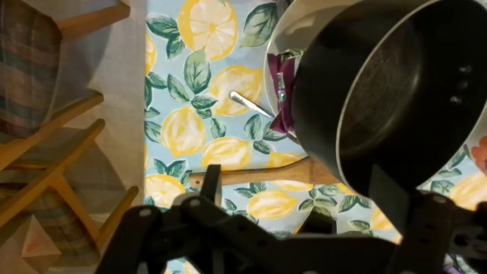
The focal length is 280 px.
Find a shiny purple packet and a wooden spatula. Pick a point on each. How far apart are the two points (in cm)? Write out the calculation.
Shiny purple packet: pixel (283, 62), depth ≈ 26.9 cm
Wooden spatula: pixel (306, 171), depth ≈ 42.5 cm
Offset in the image plane ≈ 13.7 cm
Depth offset = 42.5 - 26.9 = 15.6 cm
Straight-line distance = √(offset in the image plane² + depth offset²) = √(13.7² + 15.6²) = 20.8 cm
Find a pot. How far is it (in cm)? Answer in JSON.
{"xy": [389, 98], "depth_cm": 34.4}
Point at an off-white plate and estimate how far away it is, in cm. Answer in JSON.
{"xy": [308, 14], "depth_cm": 31.2}
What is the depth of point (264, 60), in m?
0.349
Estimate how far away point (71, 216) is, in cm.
106.2
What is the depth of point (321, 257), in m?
0.084
